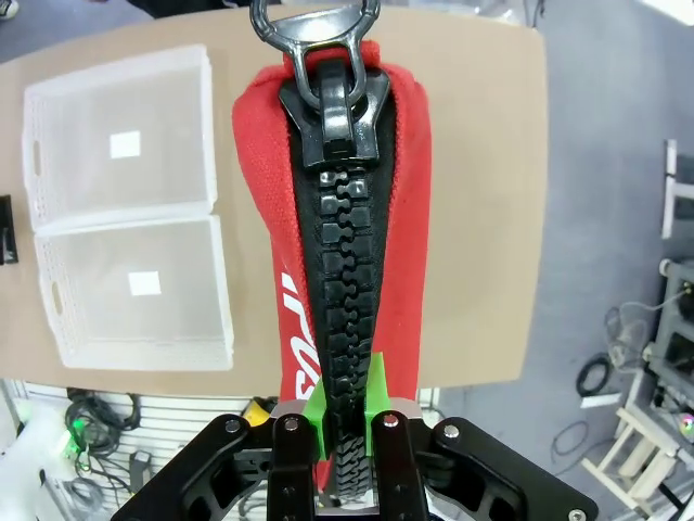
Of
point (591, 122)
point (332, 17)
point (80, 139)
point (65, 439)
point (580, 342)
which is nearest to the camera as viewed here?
point (332, 17)

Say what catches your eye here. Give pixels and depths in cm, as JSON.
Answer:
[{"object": "pouch", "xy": [326, 216], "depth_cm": 9.8}]

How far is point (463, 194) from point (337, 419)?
1.624 feet

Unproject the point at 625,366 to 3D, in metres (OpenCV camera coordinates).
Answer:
(1.561, 0.560, 1.780)

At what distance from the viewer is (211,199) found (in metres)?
0.453

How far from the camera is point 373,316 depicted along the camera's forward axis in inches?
4.19

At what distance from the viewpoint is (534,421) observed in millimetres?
1794

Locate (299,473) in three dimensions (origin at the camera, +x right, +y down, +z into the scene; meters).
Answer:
(-0.011, 0.048, 0.083)

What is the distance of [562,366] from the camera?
1.720 m

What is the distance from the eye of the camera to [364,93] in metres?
0.099

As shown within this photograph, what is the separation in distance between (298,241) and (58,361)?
0.715 meters

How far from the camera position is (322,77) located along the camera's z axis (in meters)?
0.096

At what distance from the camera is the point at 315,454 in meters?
0.096

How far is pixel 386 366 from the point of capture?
0.498 ft

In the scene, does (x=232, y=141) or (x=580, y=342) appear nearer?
(x=232, y=141)

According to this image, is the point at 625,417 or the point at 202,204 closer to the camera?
the point at 202,204

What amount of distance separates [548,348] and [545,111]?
1462 mm

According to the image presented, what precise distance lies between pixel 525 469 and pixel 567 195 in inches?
66.95
